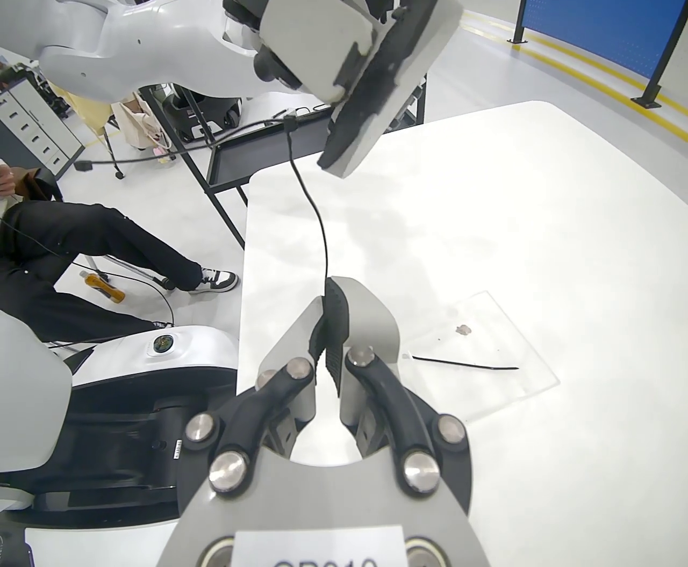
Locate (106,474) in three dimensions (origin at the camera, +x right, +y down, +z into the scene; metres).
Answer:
(-0.417, 0.367, 0.446)

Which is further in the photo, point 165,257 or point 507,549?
point 165,257

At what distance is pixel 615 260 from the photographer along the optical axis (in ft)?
0.89

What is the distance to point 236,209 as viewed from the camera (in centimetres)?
113.7

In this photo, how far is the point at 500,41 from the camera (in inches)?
61.70

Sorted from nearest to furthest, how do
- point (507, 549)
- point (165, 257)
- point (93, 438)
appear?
point (507, 549), point (93, 438), point (165, 257)

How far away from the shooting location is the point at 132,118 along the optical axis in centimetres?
127.6

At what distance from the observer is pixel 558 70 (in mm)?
1332

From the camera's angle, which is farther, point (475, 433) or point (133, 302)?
point (133, 302)

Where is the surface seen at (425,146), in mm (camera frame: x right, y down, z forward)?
(147, -208, 425)

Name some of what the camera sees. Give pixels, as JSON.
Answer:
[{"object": "clear plastic sheet", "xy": [516, 349]}, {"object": "thin black zip tie", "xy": [316, 214]}]

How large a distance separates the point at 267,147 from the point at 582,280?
2.727ft

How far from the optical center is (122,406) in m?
0.51

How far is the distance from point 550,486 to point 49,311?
2.912ft

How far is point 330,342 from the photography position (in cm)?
10.3

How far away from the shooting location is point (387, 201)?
37.6 cm

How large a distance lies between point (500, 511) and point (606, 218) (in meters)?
0.34

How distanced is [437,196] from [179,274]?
753mm
